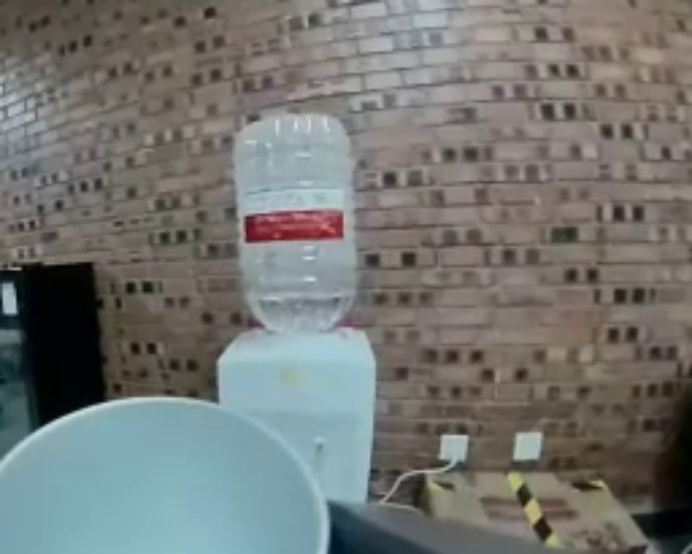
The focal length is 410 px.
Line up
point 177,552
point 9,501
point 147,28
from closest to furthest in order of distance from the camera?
point 9,501 → point 177,552 → point 147,28

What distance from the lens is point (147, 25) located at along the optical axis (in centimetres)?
123.6

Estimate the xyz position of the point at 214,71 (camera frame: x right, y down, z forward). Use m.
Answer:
(-0.383, -0.698, 1.258)

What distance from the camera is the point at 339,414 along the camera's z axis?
760mm

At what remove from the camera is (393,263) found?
4.318ft

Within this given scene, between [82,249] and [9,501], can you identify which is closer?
[9,501]

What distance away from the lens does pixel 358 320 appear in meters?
1.33

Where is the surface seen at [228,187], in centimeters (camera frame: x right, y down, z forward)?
(-36.6, -29.9, 130.0)

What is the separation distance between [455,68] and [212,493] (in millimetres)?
1394

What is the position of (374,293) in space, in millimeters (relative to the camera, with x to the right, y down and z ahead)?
(87, 49, 1327)

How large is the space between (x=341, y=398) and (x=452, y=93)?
96.8 centimetres

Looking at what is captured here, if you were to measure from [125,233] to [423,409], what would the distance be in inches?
46.69

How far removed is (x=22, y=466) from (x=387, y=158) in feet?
4.26

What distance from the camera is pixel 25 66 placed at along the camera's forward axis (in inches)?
49.00

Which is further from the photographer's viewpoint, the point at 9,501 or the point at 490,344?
the point at 490,344

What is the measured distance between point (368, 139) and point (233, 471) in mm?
1280

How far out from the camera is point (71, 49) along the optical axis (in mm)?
1241

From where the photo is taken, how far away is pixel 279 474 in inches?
3.40

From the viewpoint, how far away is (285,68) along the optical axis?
4.127 feet

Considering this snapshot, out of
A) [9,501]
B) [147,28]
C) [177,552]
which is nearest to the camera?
[9,501]

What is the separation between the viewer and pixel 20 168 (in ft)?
4.24

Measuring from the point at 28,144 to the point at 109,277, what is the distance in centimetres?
70.1
